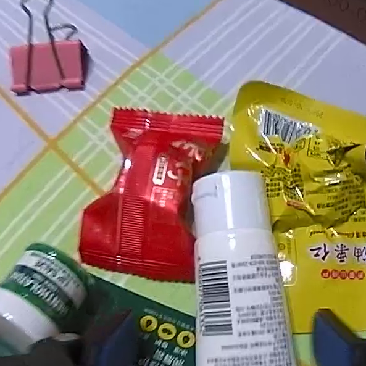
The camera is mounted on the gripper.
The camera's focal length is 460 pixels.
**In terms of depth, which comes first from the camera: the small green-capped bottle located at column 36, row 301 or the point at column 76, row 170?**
the small green-capped bottle located at column 36, row 301

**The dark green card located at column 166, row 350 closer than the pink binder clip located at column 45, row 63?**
yep

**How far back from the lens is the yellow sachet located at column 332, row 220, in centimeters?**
17.9 cm

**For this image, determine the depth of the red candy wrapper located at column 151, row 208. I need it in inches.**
6.9 in

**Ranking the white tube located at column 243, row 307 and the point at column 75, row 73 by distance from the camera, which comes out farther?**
the point at column 75, row 73

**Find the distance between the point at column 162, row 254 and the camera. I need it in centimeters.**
17.6 cm

